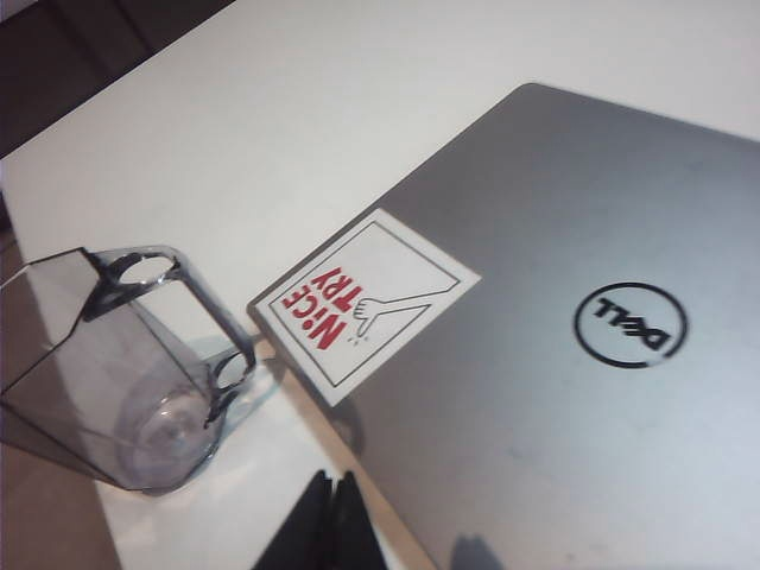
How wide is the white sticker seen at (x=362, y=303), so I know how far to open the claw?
9.2 cm
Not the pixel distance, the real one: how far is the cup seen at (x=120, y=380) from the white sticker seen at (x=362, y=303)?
11.3 cm
